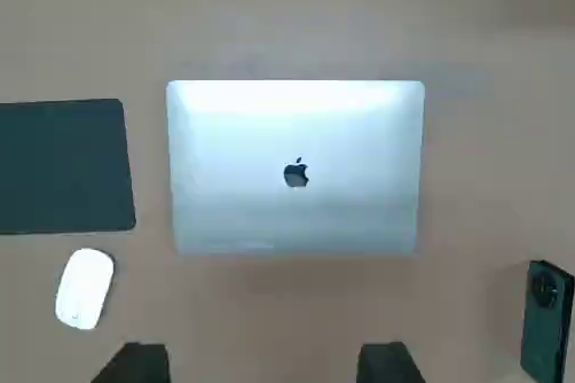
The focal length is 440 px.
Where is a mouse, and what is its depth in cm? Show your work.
Pixel: (84, 288)
Edge pixels: (60, 280), (106, 295)
Apparent size = √((106 - 60)² + (295 - 280)²) = 48 px
Real size ≈ 6.3 cm
Depth = focal length × real size / apparent size = 440 × 6.3 / 48 = 57.8 cm
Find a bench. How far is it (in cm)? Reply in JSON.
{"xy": [269, 2], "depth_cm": 51.2}
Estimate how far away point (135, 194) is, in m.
0.554
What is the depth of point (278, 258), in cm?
57.2
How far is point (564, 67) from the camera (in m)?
0.530
